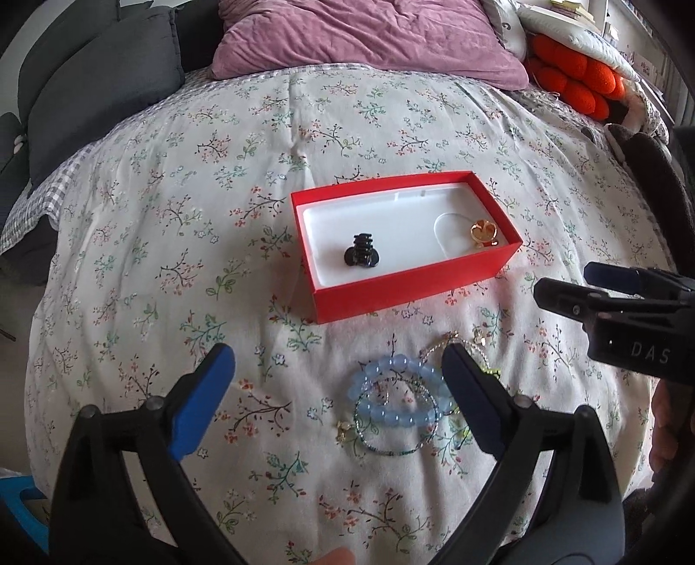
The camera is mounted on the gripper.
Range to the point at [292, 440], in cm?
15.9 cm
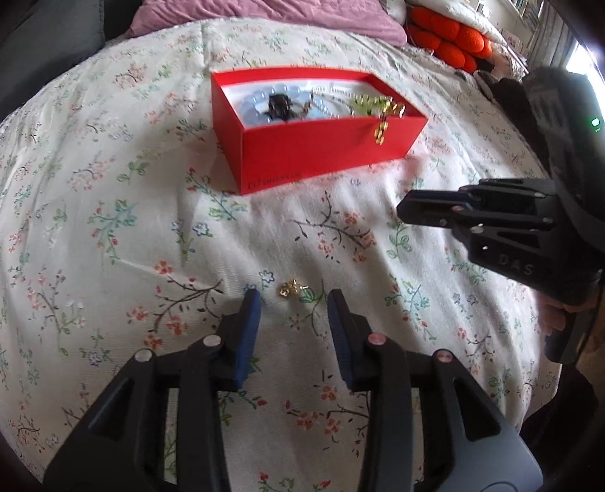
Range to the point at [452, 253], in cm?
16.5 cm
